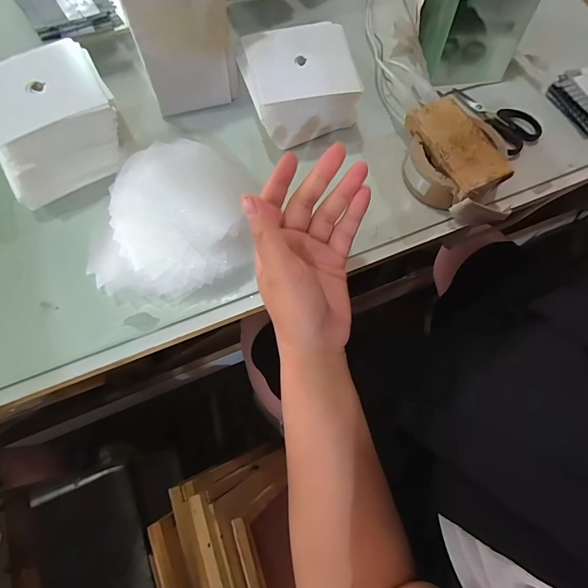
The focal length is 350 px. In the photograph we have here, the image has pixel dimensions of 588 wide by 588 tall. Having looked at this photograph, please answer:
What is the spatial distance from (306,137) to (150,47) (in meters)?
0.174

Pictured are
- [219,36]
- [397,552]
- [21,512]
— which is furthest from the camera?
[21,512]

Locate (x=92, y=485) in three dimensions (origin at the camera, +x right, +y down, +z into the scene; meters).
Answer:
(-0.328, 0.310, 0.560)

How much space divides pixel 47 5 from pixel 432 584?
0.667m

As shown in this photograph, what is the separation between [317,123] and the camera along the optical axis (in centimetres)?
37.9

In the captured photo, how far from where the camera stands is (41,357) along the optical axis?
31.5cm

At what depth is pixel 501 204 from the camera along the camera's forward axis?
37.4cm

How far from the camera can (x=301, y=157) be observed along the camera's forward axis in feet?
1.305

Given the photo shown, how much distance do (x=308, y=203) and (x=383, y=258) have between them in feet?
0.401

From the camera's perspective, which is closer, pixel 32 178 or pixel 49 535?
pixel 32 178

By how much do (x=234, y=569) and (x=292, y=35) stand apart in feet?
2.254

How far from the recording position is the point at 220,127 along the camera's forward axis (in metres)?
0.406

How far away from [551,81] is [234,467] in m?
0.796

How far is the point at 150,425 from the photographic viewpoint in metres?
0.891

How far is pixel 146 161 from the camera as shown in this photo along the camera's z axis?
0.315 metres

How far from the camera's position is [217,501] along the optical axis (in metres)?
0.546

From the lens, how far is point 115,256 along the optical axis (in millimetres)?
326

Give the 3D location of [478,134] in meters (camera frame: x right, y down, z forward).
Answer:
(0.184, -0.159, 0.347)

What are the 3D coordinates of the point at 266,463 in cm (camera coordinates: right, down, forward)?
(-6.3, 38.0, 77.2)

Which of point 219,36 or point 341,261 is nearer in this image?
point 341,261

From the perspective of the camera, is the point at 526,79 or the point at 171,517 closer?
the point at 526,79

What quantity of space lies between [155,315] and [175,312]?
1.9 centimetres

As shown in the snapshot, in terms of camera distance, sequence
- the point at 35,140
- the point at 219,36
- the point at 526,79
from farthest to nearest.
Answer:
the point at 526,79 > the point at 219,36 > the point at 35,140
